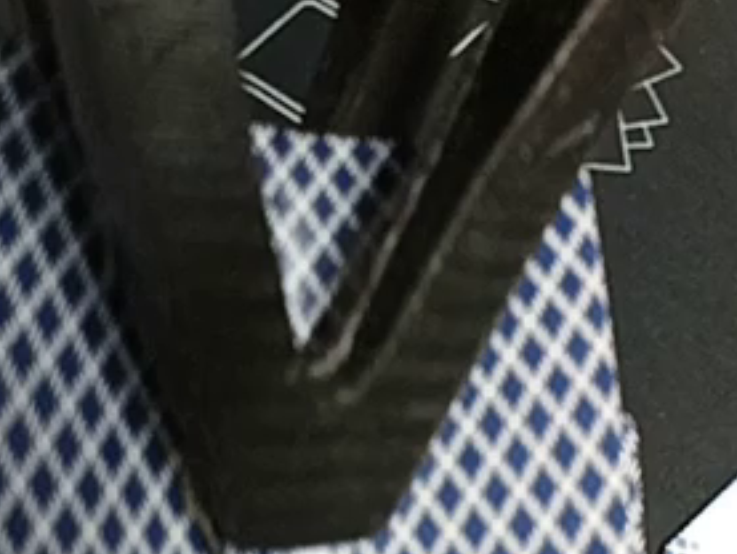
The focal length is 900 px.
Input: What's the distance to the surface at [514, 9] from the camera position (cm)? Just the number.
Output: 7.3
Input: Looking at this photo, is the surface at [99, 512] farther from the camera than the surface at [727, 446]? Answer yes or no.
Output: no
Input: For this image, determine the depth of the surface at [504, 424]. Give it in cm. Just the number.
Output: 7.6
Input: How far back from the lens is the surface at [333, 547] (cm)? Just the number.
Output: 7.0
